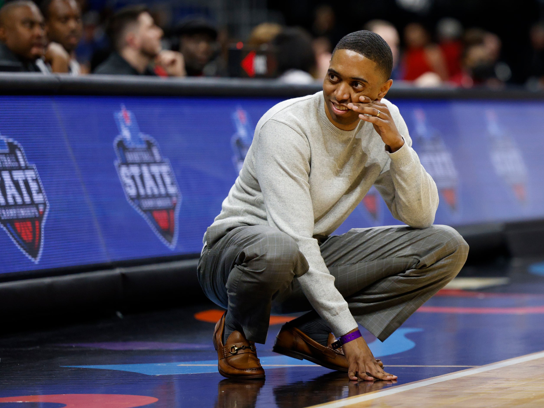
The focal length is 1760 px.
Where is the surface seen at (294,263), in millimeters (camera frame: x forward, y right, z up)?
(6477, 84, -220)

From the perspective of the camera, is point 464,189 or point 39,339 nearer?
point 39,339

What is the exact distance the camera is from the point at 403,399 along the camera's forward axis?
5983 millimetres

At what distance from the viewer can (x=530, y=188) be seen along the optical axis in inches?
651

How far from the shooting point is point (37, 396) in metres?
6.45

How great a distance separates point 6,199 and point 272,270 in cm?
312

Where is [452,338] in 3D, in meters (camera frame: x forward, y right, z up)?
(9.04, 0.93, -0.69)

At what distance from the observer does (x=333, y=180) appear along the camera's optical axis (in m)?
7.11

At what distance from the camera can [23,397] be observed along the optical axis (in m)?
6.42

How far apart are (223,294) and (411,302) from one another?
0.78m

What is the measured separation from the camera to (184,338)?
359 inches

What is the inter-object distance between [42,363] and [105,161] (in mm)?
2839

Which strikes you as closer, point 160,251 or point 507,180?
point 160,251

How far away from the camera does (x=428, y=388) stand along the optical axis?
20.8ft

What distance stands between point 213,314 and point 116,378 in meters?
3.45

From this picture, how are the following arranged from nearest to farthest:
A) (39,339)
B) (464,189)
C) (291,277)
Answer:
(291,277), (39,339), (464,189)

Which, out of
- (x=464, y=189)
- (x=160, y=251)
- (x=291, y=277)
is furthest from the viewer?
(x=464, y=189)

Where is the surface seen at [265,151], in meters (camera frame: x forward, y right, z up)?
(6.78, -0.03, 0.20)

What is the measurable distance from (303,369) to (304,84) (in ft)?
18.6

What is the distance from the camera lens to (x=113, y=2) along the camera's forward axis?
24.8 metres

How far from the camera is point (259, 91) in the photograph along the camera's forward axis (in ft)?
41.0

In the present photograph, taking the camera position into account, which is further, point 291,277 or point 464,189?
point 464,189

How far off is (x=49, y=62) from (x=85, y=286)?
402 centimetres
